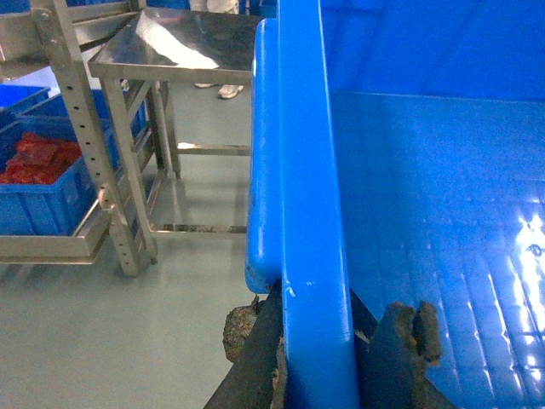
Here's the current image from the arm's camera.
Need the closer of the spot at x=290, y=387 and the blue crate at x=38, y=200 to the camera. spot at x=290, y=387
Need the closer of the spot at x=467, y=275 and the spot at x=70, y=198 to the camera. spot at x=467, y=275
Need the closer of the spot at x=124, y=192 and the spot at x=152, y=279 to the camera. spot at x=124, y=192
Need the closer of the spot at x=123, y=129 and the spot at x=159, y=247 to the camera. spot at x=123, y=129
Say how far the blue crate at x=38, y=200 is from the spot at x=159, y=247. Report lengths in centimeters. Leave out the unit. 51.3
